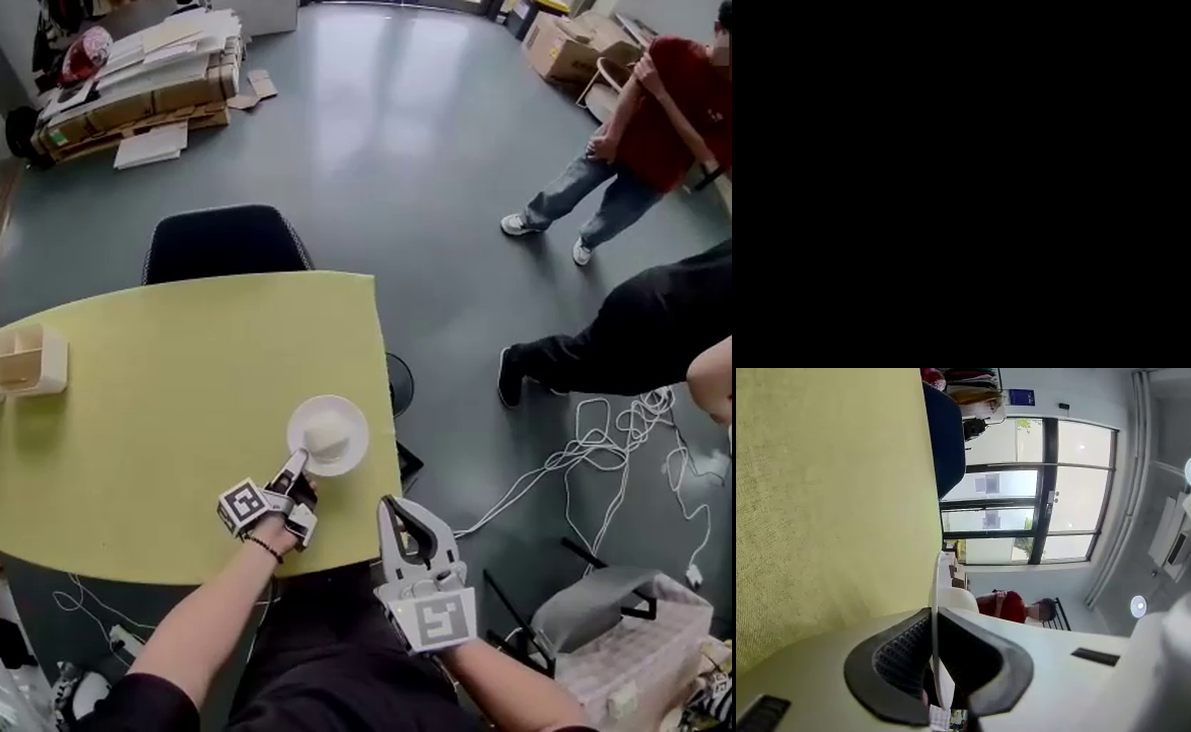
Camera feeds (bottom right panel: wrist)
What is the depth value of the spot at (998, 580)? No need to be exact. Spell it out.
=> Four hundred twenty centimetres.
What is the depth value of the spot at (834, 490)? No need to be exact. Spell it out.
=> Eight centimetres.
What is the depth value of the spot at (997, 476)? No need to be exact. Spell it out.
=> Two hundred ninety-nine centimetres.
